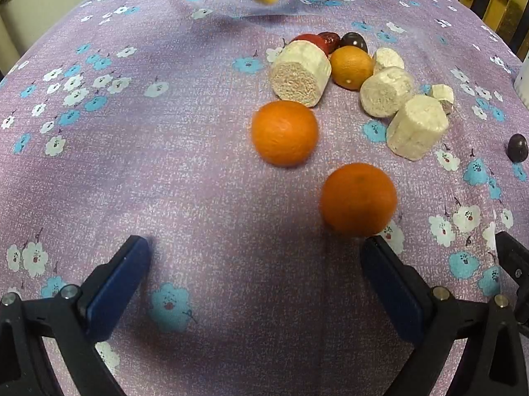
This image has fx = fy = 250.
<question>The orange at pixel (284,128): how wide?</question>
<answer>About 1.3 in</answer>
